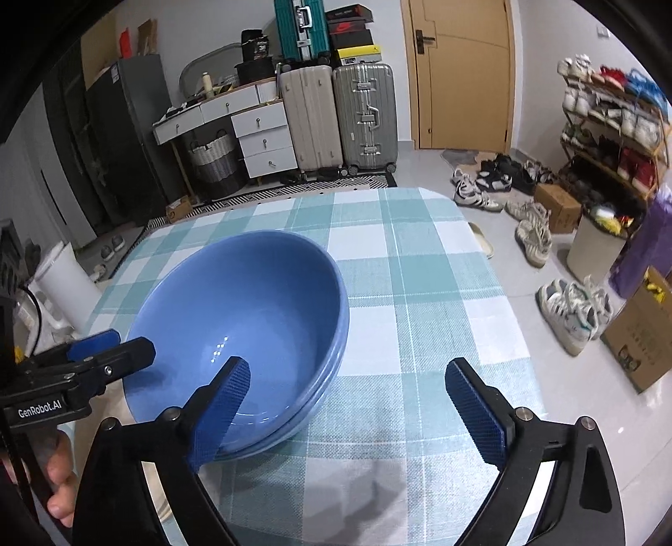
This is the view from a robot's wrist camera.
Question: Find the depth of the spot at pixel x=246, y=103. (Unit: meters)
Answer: 1.30

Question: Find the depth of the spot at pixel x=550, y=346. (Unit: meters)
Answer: 0.70

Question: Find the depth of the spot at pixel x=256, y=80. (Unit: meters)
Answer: 1.23

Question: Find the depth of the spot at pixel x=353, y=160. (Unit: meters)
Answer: 1.67

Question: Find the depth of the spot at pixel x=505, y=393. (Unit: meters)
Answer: 0.20

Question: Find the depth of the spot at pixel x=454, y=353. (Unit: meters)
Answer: 0.24

